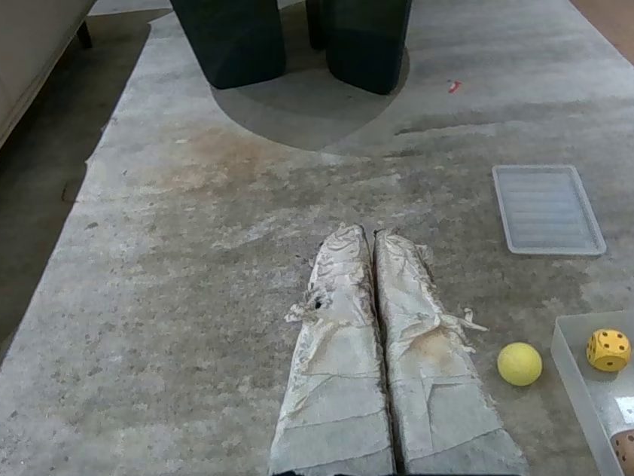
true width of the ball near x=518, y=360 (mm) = 64
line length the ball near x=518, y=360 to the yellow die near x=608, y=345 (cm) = 14.5
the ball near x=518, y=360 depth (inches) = 29.2
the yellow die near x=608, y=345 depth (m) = 0.745
